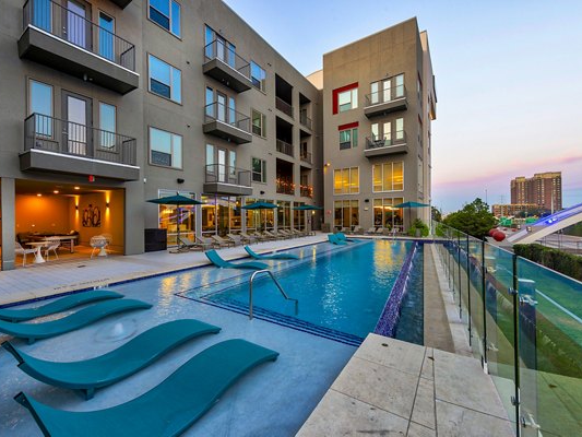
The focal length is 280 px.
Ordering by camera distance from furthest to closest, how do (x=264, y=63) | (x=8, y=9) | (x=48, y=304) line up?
(x=264, y=63)
(x=8, y=9)
(x=48, y=304)

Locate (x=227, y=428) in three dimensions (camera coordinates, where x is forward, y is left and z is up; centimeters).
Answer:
(224, 52, -172)

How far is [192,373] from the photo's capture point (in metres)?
2.71

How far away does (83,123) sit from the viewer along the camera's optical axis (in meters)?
9.90

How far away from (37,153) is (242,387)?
31.0 feet

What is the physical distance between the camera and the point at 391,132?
22.9m

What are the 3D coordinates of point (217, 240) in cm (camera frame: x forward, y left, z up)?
(1412, 380, -115)

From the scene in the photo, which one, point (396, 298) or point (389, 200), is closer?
point (396, 298)

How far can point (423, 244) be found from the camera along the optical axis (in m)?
17.7

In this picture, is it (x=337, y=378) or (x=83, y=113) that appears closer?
(x=337, y=378)

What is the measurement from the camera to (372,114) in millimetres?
23118

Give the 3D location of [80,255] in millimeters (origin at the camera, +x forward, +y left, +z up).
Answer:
(11199, 8877, -1534)

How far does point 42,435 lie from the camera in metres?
2.12

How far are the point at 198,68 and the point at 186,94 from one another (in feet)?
6.22

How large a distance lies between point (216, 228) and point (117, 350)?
42.3ft

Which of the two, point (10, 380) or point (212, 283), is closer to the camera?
point (10, 380)

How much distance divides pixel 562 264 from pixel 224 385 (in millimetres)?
13660

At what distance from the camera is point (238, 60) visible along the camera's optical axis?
1796 centimetres

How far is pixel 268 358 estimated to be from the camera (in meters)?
3.17

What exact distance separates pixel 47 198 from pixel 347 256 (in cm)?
1591

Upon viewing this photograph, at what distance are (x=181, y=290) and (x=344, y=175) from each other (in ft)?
67.6

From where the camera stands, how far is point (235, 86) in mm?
16987

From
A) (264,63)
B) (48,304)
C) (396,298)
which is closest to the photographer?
(48,304)
